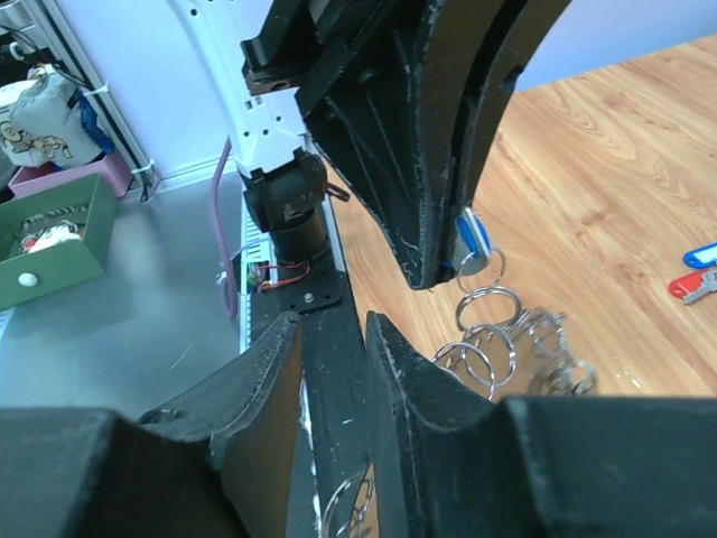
Q1. What's the z-distance of the spot at (x=695, y=250) from the camera (inches)?
A1. Approximately 19.1 inches

Q2. Along the viewing direction, how far away is the spot at (x=199, y=318) (inches)?
A2. Approximately 22.0 inches

Q3. Estimate the true distance between the spot at (x=482, y=66) and the spot at (x=94, y=96). Measure in inches.
A3. Approximately 29.1 inches

Q4. Is the spot at (x=482, y=66) in excess of 7 inches from the lens? Write 1 for yes and 0 for no.
A4. 0

Q5. What's nearer the camera in this picture, the spot at (x=483, y=313) or the spot at (x=94, y=96)?
A5. The spot at (x=483, y=313)

